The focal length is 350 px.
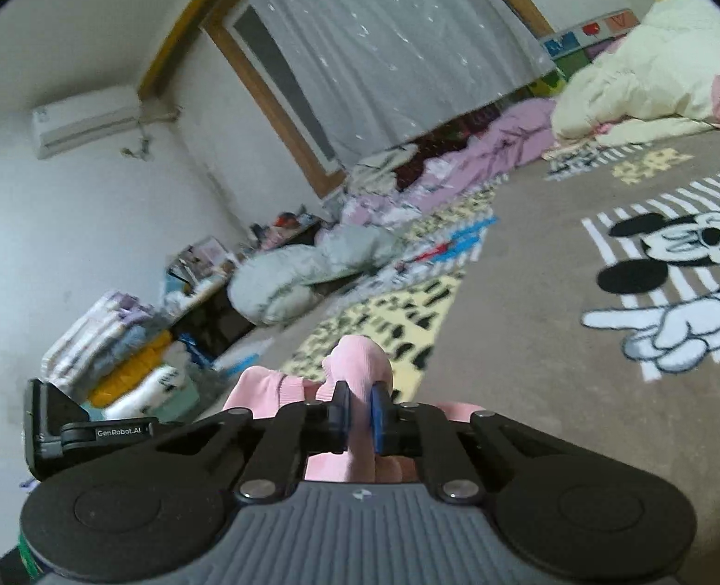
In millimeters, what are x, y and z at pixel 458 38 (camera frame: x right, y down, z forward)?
(419, -1099, 1150)

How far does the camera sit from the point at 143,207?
184.3 cm

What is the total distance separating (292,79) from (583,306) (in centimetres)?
200.2

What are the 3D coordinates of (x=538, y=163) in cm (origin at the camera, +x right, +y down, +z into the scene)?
(52.8, -39.0, 88.0)

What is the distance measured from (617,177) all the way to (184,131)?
2.676 m

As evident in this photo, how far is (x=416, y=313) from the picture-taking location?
42.2 centimetres

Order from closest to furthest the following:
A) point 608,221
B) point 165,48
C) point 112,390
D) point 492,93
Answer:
point 608,221
point 112,390
point 492,93
point 165,48

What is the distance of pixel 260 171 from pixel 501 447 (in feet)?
7.436

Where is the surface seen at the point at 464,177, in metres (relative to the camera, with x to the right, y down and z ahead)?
(0.353, -0.390, 1.091)

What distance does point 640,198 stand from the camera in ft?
1.010

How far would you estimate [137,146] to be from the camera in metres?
1.883

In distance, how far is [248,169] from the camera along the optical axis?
2106 mm

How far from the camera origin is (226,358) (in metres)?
0.906

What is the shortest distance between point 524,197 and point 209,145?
7.325 ft

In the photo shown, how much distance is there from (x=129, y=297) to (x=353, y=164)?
141.1cm

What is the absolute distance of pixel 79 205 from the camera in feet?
4.937

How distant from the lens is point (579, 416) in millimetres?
155

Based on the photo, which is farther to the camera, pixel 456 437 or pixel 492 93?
pixel 492 93

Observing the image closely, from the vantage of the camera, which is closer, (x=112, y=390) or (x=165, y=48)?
(x=112, y=390)

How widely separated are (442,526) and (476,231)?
24.54 inches

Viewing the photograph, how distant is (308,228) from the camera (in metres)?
1.977

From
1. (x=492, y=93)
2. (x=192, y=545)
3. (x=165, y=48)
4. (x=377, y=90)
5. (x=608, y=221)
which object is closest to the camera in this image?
(x=192, y=545)

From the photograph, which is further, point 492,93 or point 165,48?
point 165,48
